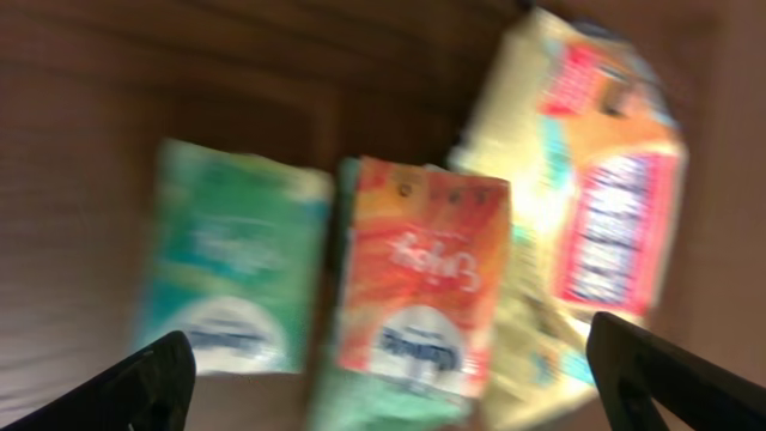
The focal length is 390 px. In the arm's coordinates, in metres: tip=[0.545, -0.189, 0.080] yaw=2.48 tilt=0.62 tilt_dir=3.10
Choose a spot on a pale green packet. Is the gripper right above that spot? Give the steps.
Pale green packet: pixel (243, 204)
Spot straight below the gripper: (305, 298)
Error right in the image: about -0.021 m
Error up in the image: about 0.035 m
Image right, in the arm's axes = (cos(yaw), sin(yaw)) = (cos(2.48), sin(2.48)) = (-0.789, 0.614)
Image up, in the arm's axes = (-sin(yaw), cos(yaw)) = (-0.614, -0.789)
Move = error right * image right + error up * image up = -0.021 * (-0.789, 0.614) + 0.035 * (-0.614, -0.789) = (-0.005, -0.041) m
New position = tip + move = (0.545, -0.189) + (-0.005, -0.041) = (0.540, -0.230) m
Length of the move = sqrt((-0.005)^2 + (-0.041)^2) = 0.041 m
Lined up (within 0.02 m)? 0.041 >= 0.02, so no
